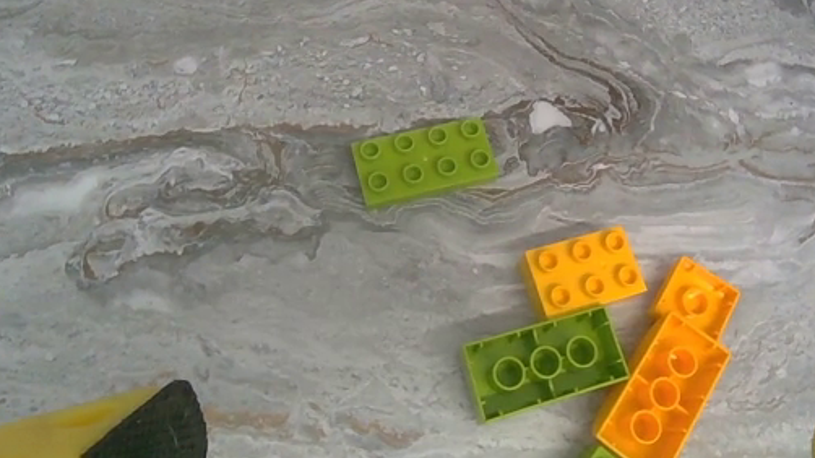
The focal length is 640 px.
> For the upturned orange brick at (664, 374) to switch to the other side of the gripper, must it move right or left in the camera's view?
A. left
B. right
A
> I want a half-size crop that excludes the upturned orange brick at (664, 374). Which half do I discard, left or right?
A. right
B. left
A
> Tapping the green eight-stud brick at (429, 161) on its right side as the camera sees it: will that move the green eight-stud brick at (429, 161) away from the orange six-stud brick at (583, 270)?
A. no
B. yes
B
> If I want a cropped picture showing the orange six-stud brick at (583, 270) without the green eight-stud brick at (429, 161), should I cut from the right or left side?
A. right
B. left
B
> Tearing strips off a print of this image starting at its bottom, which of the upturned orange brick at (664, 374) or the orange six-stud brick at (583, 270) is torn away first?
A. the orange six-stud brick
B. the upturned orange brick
B
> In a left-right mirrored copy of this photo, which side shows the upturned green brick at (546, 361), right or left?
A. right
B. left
B
